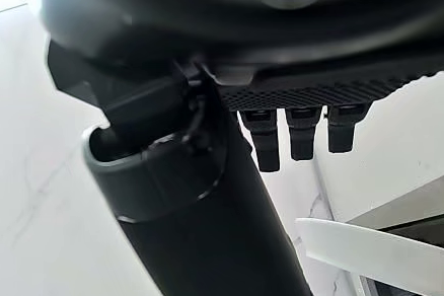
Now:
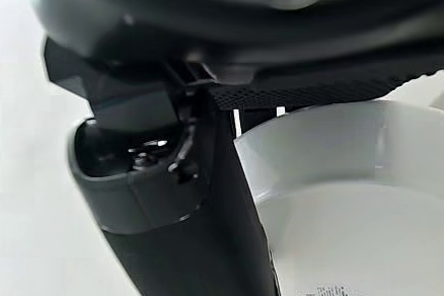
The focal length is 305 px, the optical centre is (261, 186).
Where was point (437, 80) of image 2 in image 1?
[364, 199]
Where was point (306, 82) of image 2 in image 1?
on the gripper
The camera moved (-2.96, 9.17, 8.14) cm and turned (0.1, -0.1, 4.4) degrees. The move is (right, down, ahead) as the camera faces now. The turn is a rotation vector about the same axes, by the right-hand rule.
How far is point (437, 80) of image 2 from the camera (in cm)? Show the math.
Match in image 1: (364, 199)
Lens distortion: small
With the camera's turn undone = (364, 199) rotated by (-0.1, 0.1, -4.4) degrees = (365, 192)
Parallax in y = 192 - 80 = 112 px
Pixels from centre = 192 - 186 = 6 px
Depth = (focal length * move down - pixels from centre * move ahead) / parallax = (305 * 9.17 - 6 * 8.14) / 112 = (2796.85 - 48.84) / 112 = 2748.01 / 112 = 24.5 cm
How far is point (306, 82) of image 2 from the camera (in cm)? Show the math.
Match in image 1: it moves with the camera, so can't triangulate
Depth by eye ~ 6.2 cm
